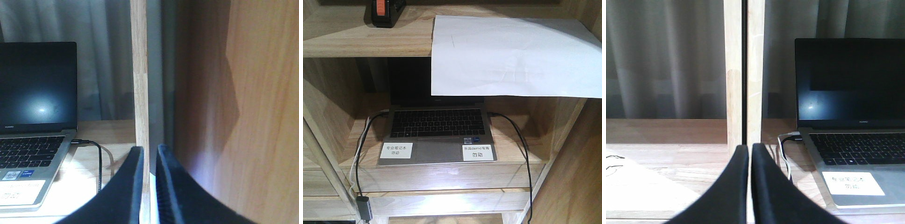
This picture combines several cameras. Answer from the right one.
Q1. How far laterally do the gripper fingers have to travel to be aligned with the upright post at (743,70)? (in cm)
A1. 0.4 centimeters to the left

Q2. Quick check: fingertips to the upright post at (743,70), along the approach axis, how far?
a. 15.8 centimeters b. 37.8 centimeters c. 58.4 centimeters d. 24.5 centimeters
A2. a

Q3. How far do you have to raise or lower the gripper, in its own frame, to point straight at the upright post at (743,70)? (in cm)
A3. 0.9 centimeters up

